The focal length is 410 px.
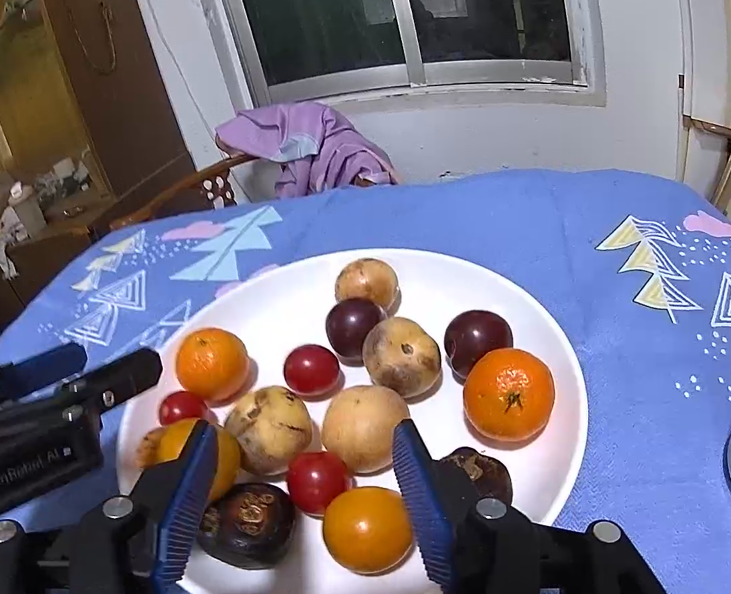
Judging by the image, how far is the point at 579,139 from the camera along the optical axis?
1077mm

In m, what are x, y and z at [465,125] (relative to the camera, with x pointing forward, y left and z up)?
(1.141, -0.312, 0.513)

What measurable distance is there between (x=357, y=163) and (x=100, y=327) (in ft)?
2.029

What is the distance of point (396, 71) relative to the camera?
1181 mm

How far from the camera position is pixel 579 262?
313 millimetres

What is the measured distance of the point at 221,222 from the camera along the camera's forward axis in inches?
18.91

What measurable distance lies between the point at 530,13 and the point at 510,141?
17.43 inches

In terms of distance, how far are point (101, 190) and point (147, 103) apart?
325 mm

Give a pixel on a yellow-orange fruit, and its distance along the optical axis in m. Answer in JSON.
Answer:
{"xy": [366, 529], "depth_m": 0.136}

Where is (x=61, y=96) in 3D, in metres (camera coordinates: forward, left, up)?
(0.822, 0.822, 0.595)

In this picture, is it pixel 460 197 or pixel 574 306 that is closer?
pixel 574 306

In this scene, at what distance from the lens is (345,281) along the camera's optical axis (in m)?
0.276

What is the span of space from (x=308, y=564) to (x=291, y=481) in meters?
0.041

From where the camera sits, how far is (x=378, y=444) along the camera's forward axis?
0.182 m

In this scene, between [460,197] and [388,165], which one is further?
[388,165]

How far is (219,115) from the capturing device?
1.228 metres

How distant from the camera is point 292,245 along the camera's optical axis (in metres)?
0.396

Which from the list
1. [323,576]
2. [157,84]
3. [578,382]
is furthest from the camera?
[157,84]
